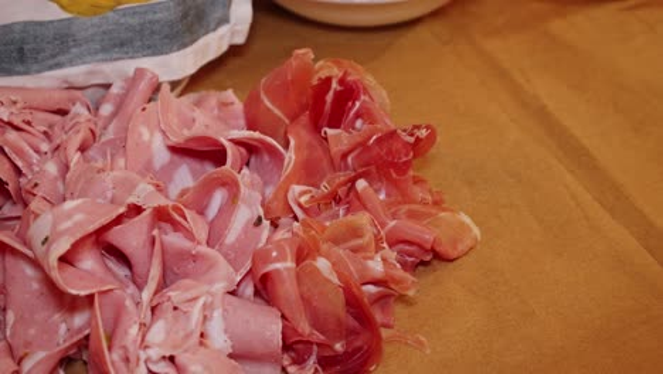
**Question:** i need the depth for the sliced ham @ column 281, row 97
[centimetres]
**Answer:** around 100.7 centimeters

**Question:** Camera-to-folded meat slice @ column 230, row 214 range? [centimetres]
**Answer:** around 92.3 centimeters

